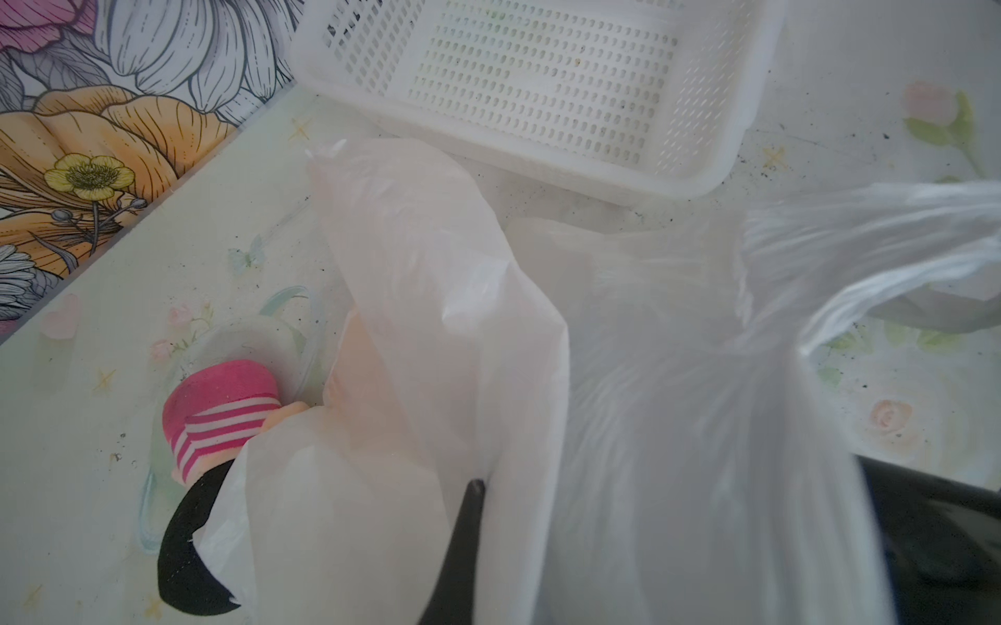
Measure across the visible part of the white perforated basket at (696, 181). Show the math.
True size ~ 30.0 cm
Edge pixels: (343, 103), (759, 103)
Size in pixels = 759 - 343 = 416 px
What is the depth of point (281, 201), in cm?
38.9
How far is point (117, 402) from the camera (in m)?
0.372
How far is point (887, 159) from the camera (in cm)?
31.6
